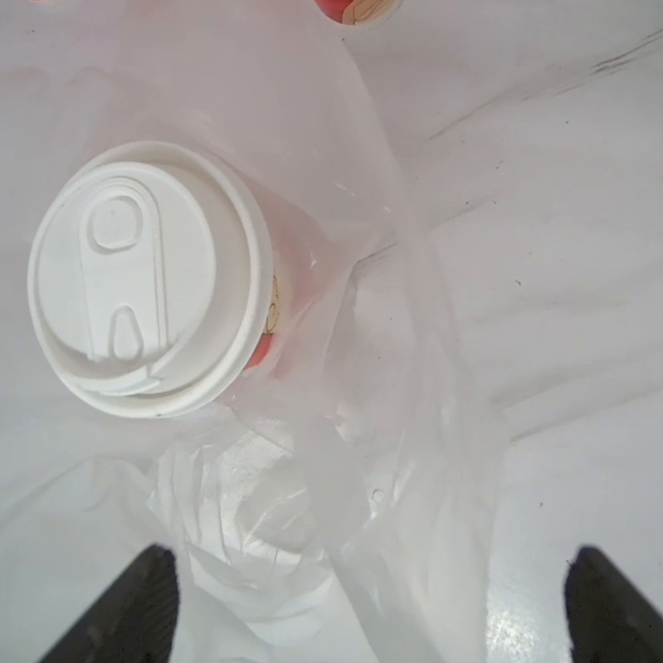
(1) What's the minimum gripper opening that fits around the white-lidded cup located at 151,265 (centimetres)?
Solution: approximately 8.4 centimetres
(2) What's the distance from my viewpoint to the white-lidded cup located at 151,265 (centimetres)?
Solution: approximately 17.8 centimetres
